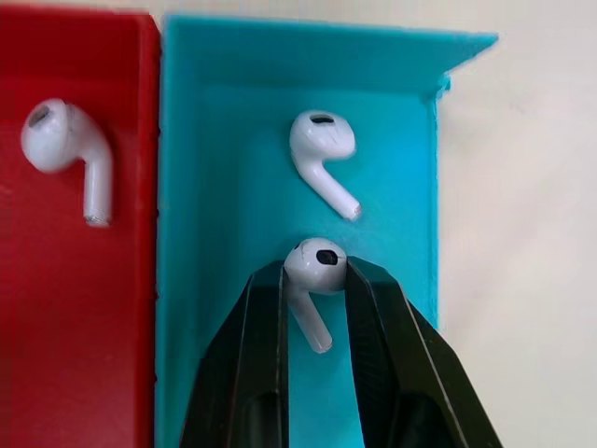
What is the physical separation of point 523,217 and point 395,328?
0.09 m

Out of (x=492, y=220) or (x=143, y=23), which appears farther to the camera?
(x=492, y=220)

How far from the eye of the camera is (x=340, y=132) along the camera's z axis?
10.3 centimetres

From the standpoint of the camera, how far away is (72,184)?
11.4 centimetres

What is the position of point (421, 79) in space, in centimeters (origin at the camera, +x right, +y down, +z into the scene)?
(3.8, -4.3, 10.8)

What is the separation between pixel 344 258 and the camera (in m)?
0.10

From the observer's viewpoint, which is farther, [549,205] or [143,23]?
[549,205]

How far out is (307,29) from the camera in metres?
0.09

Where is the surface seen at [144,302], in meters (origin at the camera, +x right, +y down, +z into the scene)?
(-0.036, 0.019, 0.087)

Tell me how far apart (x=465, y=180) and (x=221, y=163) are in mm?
82

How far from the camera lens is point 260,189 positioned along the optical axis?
11.5 centimetres

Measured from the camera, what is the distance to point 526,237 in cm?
12.9

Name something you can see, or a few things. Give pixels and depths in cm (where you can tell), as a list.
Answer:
- blue tray (215, 168): 11.4 cm
- red tray (65, 309)
- earbud (314, 271): 9.4 cm

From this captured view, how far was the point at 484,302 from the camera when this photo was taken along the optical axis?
128 millimetres

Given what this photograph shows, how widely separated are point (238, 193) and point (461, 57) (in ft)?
0.24

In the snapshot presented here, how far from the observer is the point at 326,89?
0.12 metres

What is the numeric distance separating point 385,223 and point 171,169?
68 mm

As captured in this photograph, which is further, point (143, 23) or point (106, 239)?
point (106, 239)
